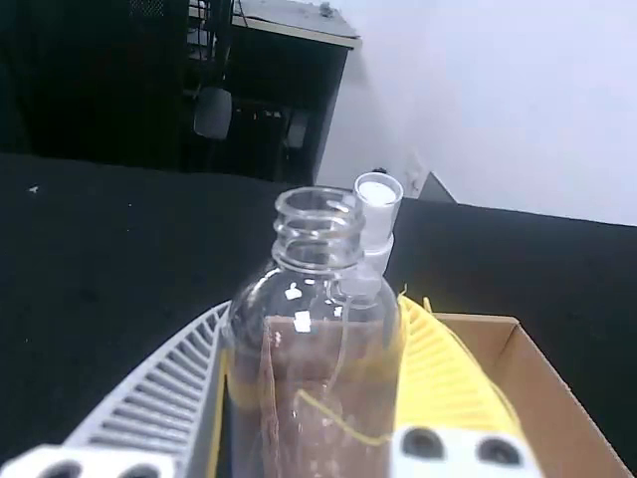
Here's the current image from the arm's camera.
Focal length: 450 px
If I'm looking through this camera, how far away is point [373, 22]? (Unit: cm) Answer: Approximately 157.2 cm.
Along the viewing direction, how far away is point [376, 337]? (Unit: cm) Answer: Approximately 10.1 cm.
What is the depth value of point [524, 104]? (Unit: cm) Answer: Approximately 106.5 cm.
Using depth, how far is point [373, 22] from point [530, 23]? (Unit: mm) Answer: Approximately 640 mm.
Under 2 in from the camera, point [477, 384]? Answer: No.
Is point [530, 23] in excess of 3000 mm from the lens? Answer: No.
